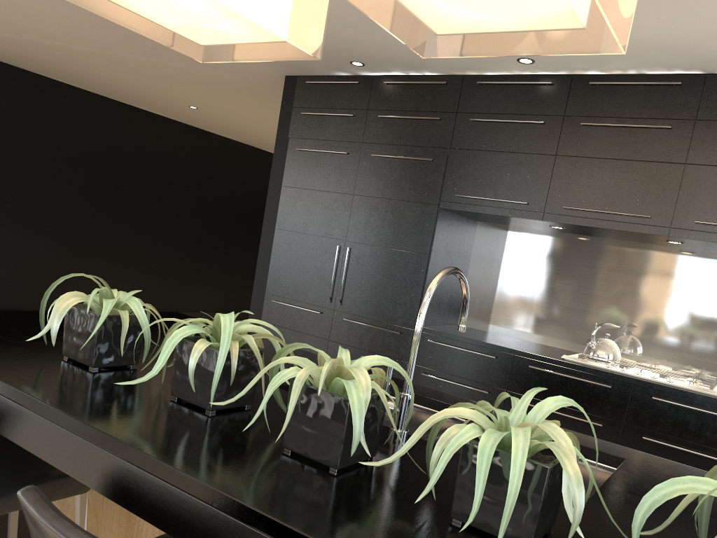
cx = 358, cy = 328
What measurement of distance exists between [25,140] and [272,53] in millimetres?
5885

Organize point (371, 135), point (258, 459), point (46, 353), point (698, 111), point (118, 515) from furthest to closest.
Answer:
point (371, 135) → point (698, 111) → point (118, 515) → point (46, 353) → point (258, 459)

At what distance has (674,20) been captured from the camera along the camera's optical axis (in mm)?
2784

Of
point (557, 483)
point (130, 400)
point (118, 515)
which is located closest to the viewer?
point (557, 483)

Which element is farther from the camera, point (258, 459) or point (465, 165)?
point (465, 165)

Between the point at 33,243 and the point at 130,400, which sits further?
the point at 33,243

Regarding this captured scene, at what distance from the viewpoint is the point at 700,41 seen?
2.96 m

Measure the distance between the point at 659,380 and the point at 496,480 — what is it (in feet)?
9.73

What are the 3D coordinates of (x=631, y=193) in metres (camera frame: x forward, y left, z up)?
(3.53, -1.56, 0.77)

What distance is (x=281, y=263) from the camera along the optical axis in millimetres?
4955

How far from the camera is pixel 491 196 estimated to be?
3.99m

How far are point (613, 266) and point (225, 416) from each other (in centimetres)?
356

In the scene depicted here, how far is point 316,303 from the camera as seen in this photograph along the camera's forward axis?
4766mm

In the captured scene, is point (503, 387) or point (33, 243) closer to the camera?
point (503, 387)

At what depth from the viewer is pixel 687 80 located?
3.37 metres

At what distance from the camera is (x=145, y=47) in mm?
4830

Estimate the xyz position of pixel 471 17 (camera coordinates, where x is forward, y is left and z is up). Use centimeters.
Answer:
(146, -27, 73)

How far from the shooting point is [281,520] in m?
0.94

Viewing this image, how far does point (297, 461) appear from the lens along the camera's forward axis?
1.20 metres

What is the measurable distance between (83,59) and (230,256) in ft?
13.8

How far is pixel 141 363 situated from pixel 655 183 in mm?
2995

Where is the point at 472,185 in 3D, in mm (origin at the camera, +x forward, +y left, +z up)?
(4057, -747, 938)

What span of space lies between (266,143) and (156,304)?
281cm
